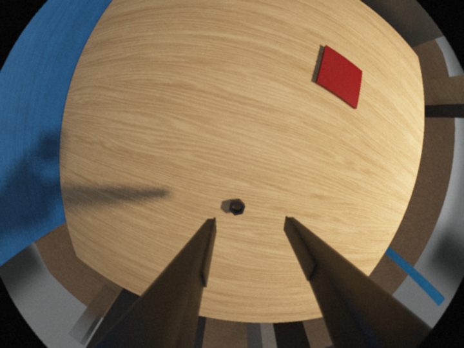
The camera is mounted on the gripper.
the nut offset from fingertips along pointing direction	76 mm
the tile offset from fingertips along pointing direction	80 mm
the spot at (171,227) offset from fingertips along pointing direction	79 mm
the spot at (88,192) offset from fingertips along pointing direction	80 mm
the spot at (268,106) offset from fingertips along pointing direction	84 mm
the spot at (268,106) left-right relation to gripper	Right
